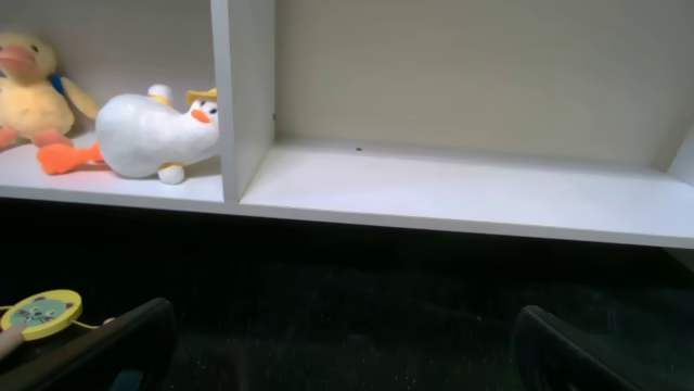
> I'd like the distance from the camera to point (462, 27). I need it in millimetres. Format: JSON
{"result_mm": 448}
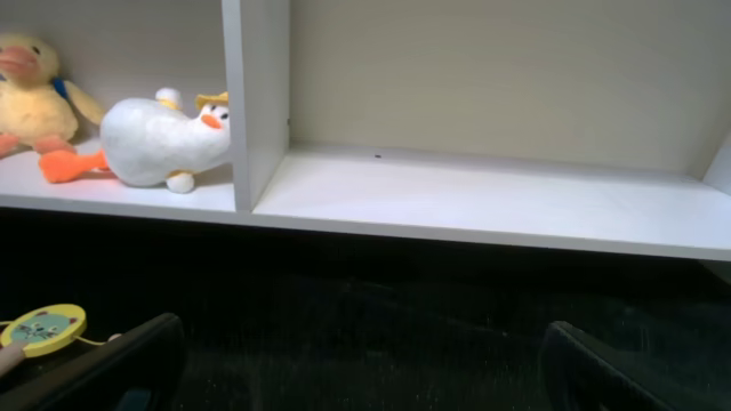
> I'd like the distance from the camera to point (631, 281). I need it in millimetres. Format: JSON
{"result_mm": 445}
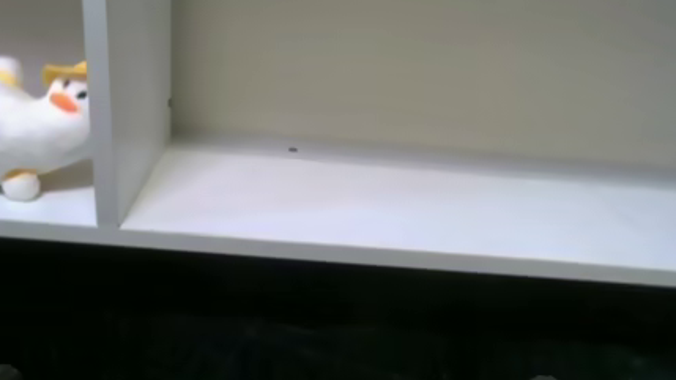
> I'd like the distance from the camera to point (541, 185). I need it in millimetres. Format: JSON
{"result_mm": 484}
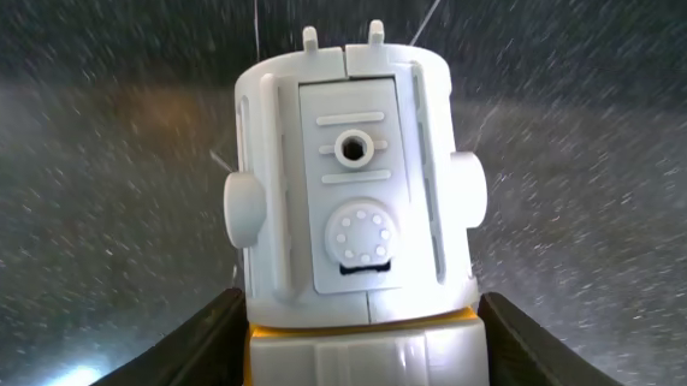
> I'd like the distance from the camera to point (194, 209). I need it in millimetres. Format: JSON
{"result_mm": 193}
